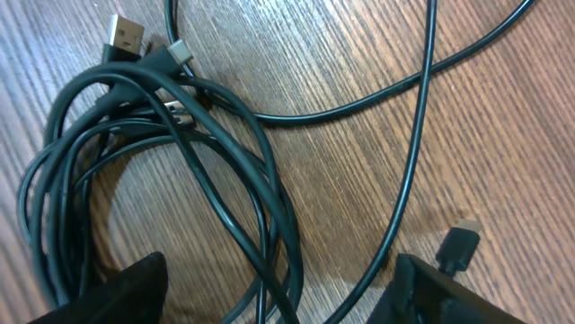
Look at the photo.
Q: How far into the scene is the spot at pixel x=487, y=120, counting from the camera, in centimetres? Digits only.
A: 12.0
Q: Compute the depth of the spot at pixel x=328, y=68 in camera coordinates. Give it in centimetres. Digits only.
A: 12.5
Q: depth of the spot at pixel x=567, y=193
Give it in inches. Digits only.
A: 4.6
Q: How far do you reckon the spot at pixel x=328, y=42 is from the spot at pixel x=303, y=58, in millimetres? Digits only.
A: 13
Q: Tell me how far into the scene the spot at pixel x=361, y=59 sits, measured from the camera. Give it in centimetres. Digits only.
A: 12.4
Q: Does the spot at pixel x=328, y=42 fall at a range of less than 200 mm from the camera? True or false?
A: true
